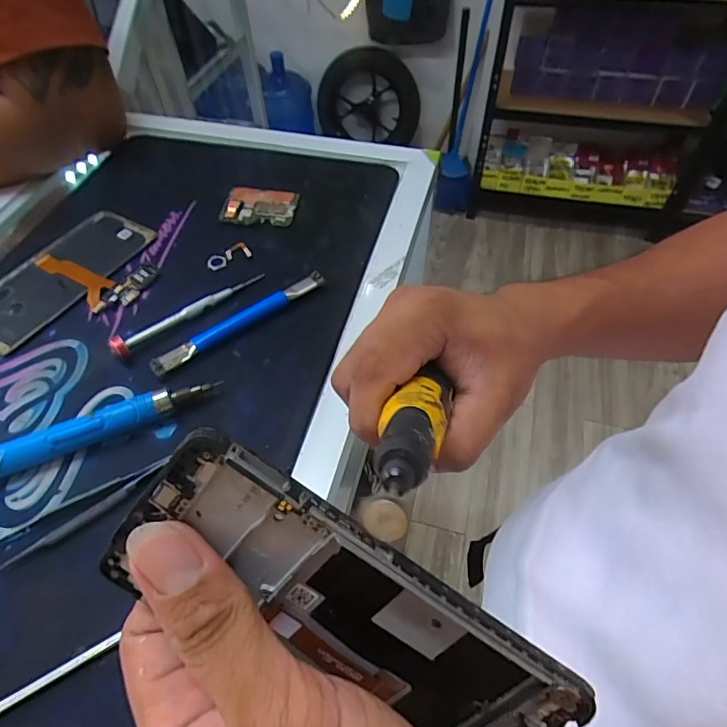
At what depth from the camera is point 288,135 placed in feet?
1.749

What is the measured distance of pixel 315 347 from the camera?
34.9 cm

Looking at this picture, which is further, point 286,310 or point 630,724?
point 286,310

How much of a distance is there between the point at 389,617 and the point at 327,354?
0.707 ft

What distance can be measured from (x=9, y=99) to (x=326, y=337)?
1.253 ft

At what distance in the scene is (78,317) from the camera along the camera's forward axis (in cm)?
36.5

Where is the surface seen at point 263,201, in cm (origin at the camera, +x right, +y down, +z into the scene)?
(-9.2, -14.9, 44.2)

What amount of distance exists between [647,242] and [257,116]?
156.4 cm

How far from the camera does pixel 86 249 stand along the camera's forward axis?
1.425 feet

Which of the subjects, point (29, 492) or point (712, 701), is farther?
point (29, 492)

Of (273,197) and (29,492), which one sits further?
(273,197)

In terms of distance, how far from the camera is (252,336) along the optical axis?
34.9cm

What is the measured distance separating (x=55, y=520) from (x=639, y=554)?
0.298m

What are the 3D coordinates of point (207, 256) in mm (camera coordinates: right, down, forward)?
(-132, -90, 406)

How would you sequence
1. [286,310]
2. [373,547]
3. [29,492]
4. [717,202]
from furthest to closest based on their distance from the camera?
1. [717,202]
2. [286,310]
3. [29,492]
4. [373,547]

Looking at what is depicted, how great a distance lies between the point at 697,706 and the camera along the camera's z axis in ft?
0.490

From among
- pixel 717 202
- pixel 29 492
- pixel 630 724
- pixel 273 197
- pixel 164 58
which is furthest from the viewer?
pixel 717 202

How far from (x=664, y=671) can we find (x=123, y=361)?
343 mm

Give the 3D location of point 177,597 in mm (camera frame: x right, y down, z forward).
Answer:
(-52, 65, 134)

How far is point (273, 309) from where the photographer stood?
35.9 cm

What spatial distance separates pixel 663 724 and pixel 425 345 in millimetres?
159

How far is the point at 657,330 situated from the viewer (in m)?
0.305

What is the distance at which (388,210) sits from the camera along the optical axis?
0.437m
